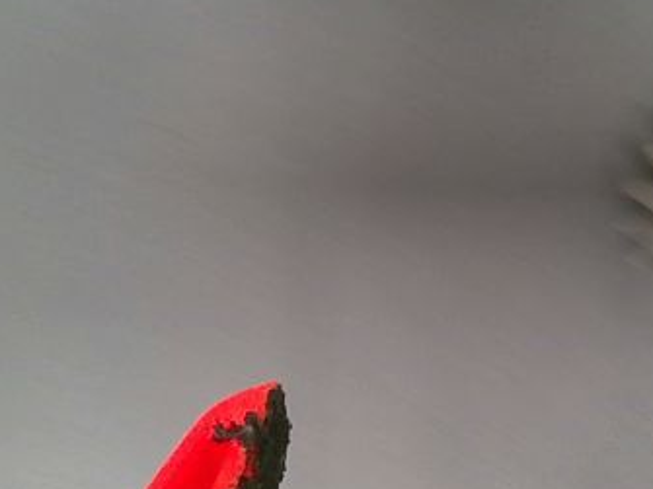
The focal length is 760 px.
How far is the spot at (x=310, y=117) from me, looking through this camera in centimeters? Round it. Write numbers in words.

Seventeen centimetres

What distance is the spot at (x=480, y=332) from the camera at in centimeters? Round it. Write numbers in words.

Twenty centimetres

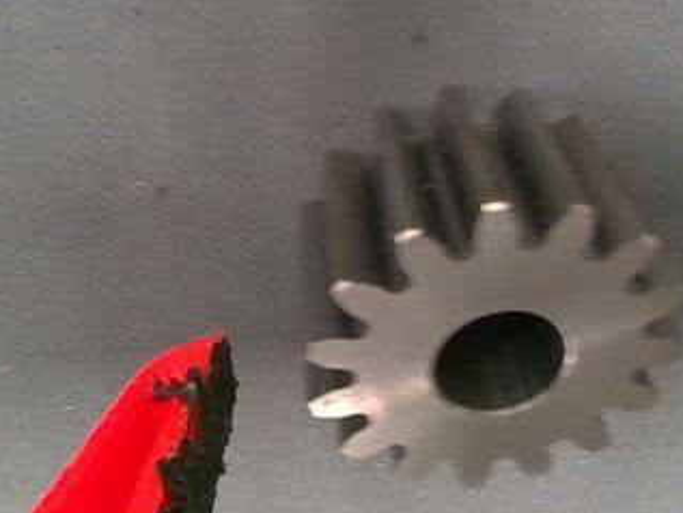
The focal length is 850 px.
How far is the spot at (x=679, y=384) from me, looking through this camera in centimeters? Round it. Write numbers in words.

Fourteen centimetres

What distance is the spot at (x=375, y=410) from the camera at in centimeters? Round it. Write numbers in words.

Ten centimetres

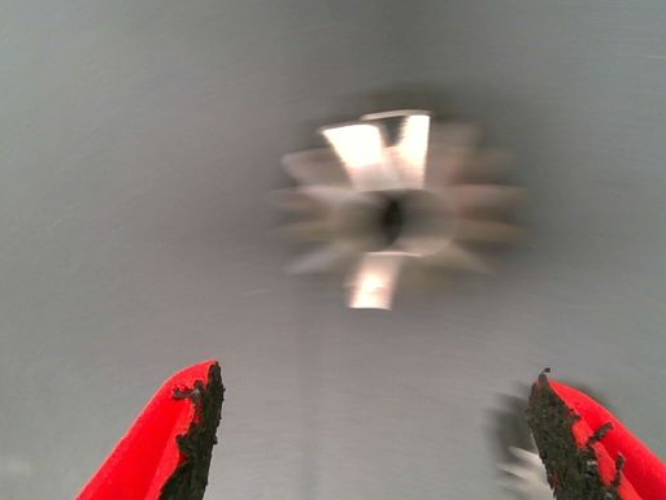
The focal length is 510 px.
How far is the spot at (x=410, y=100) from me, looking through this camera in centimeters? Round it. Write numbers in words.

Fourteen centimetres

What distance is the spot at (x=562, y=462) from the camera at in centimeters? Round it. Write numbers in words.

Eight centimetres

